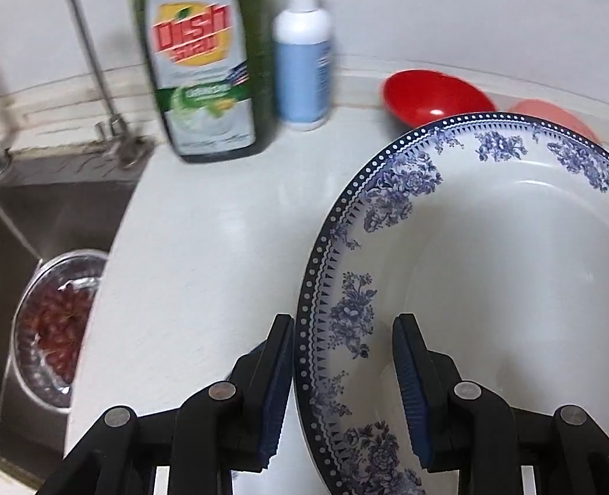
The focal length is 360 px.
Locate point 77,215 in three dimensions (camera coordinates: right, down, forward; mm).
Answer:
(-298, -38, 400)

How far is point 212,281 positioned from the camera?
26.5cm

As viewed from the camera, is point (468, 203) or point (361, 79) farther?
point (361, 79)

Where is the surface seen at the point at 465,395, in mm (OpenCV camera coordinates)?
(36, 35, 71)

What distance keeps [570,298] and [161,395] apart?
250 millimetres

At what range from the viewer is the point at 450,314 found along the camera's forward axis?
130 mm

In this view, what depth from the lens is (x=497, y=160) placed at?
141mm

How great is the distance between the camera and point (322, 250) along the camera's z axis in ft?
0.392

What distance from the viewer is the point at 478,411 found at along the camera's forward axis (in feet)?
0.216

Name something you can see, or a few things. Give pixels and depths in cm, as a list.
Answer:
- blue-and-white plate (513,280): 14.0 cm
- green dish soap bottle (200,52): 23.2 cm
- white pump bottle (303,52): 27.6 cm

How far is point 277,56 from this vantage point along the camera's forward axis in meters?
0.284

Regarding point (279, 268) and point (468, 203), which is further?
point (279, 268)

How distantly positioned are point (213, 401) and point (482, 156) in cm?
14.1

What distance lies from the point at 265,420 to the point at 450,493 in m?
0.074

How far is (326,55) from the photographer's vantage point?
285mm

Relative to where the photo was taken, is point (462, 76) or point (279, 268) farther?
point (462, 76)

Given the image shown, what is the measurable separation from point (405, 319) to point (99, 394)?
22.7 cm

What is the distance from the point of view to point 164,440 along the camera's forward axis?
70 mm
